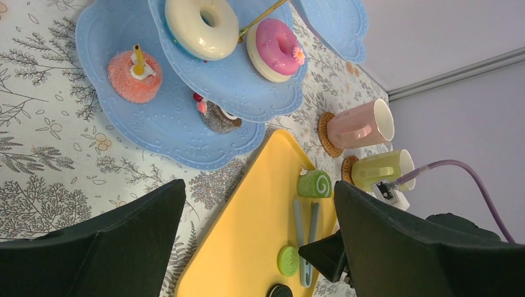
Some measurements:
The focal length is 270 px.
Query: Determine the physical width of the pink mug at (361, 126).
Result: About 7.6 centimetres.
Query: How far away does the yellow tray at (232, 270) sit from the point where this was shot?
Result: Roughly 34.3 centimetres.
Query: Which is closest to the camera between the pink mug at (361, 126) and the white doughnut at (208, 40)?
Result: I'd say the white doughnut.
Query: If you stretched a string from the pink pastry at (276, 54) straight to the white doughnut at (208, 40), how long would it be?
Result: Roughly 8.2 centimetres in a straight line.
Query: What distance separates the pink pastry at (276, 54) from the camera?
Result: Close to 27.2 centimetres.
